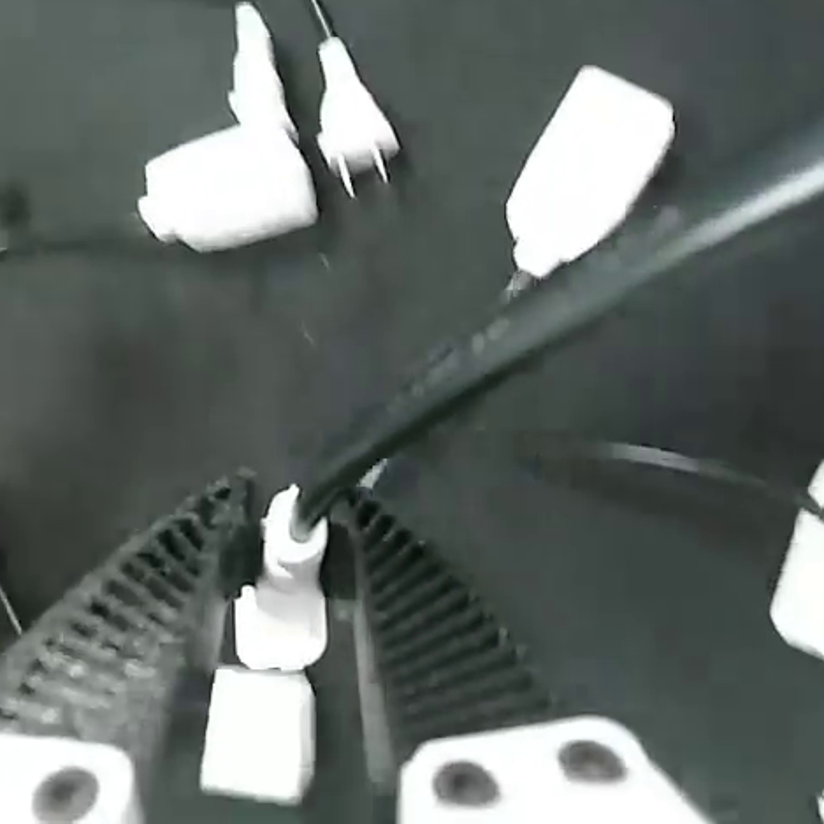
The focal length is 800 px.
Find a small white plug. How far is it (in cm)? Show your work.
Location: (357, 139)
Endpoints: (322, 130), (374, 100)
Span in pixels = sqrt((374 - 322)^2 + (130 - 100)^2) = 60 px
Real span ≈ 2.0 cm
Distance = focal length * real span / span in pixels = 800 * 2.0 / 60 = 26.7 cm
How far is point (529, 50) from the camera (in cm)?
26.6
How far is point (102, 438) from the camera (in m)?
0.298
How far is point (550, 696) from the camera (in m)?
0.088
